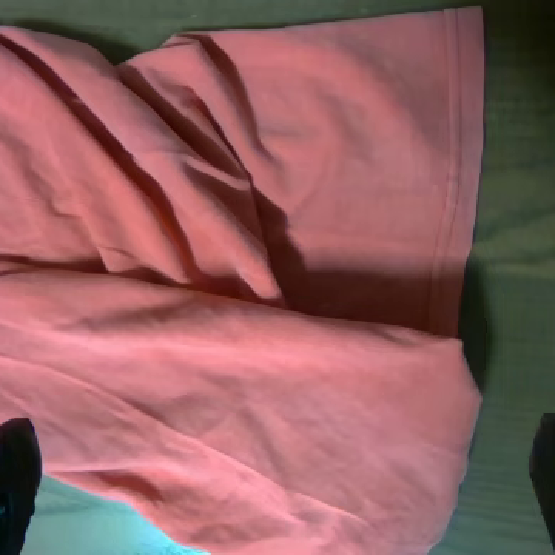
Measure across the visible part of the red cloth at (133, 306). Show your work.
True size ≈ 26.5 cm
Endpoints: (130, 501), (138, 57)
Size in the image = √((138 - 130)² + (501 - 57)²) = 444 px
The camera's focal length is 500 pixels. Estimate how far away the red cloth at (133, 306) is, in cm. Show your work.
Distance from the camera = focal length · true size / size in the image = 500 · 26.5 / 444 = 29.8 cm
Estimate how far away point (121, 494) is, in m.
0.310
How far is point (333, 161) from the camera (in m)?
0.279
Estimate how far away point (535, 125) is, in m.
0.259
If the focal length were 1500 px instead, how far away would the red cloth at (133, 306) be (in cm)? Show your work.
Distance from the camera = focal length · true size / size in the image = 1500 · 26.5 / 444 = 89.5 cm
